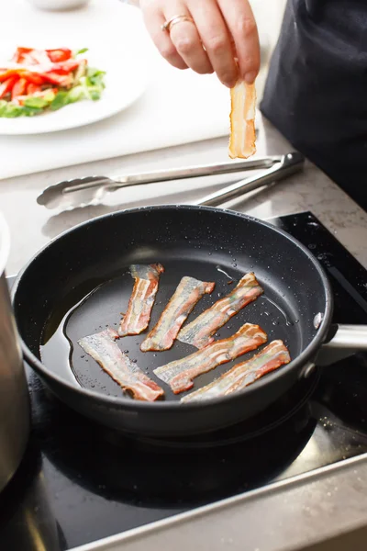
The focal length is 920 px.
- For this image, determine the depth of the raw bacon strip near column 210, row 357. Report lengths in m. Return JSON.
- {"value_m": 0.752}
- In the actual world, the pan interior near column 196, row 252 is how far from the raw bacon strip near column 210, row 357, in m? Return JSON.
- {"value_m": 0.143}
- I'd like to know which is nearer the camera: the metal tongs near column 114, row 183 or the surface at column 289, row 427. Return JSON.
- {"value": "surface at column 289, row 427"}
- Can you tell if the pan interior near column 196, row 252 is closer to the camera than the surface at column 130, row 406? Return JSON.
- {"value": false}
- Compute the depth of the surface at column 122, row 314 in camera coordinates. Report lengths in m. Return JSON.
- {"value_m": 0.797}
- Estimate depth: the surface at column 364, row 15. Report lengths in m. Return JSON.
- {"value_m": 0.932}
